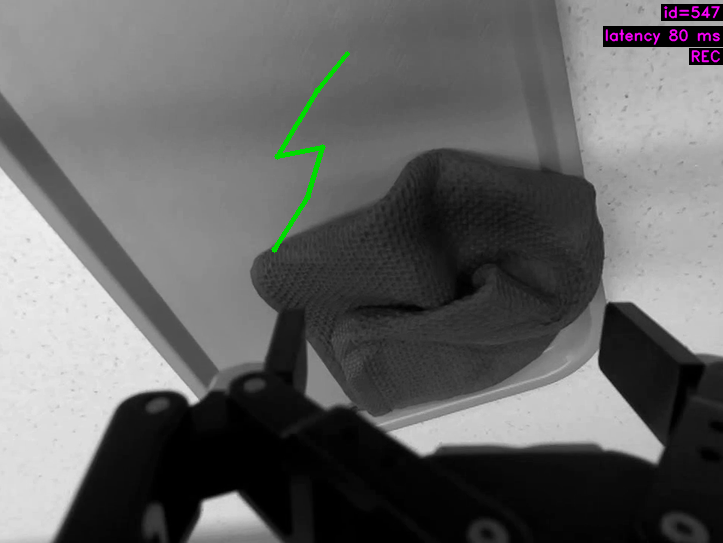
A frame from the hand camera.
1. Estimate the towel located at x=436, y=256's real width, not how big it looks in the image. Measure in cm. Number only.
20.9
